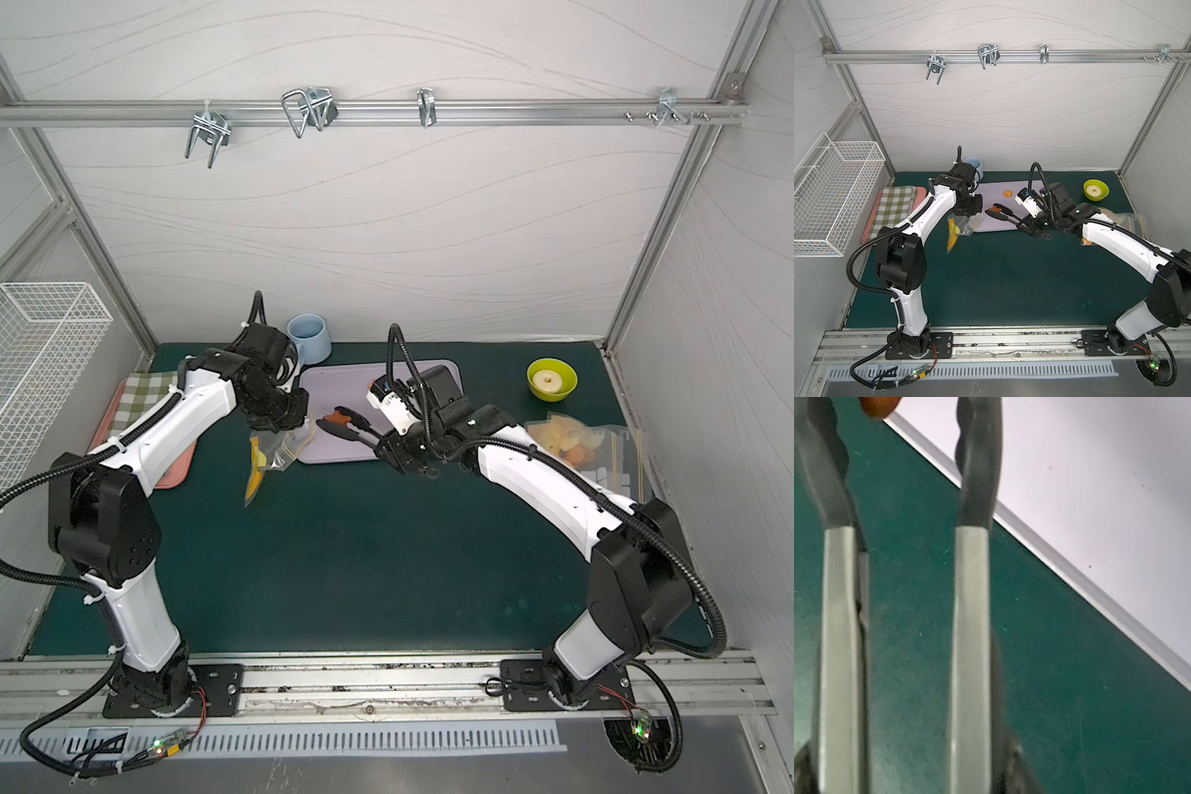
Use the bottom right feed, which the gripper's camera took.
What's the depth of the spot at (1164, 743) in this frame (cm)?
About 27.7 cm
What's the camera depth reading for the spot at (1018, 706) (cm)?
About 27.7 cm
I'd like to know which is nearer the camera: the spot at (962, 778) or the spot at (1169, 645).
The spot at (962, 778)
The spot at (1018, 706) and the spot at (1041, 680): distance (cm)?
About 1.8 cm
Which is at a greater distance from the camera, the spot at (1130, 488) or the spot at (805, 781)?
The spot at (1130, 488)
